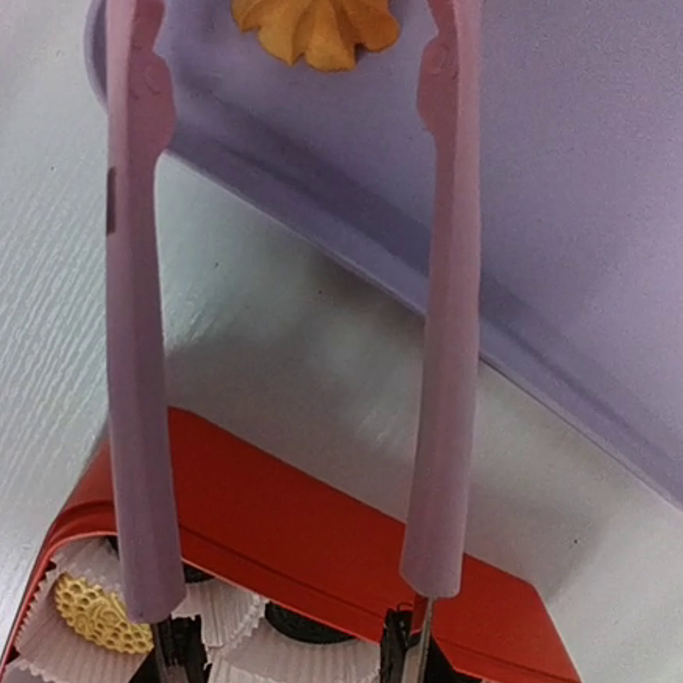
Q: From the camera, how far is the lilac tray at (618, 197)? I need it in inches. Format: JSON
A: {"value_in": 5}
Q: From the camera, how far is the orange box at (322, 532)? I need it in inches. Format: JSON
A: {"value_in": 6}
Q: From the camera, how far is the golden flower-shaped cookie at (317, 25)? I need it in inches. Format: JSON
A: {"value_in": 4}
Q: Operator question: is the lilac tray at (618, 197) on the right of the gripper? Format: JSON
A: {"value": true}
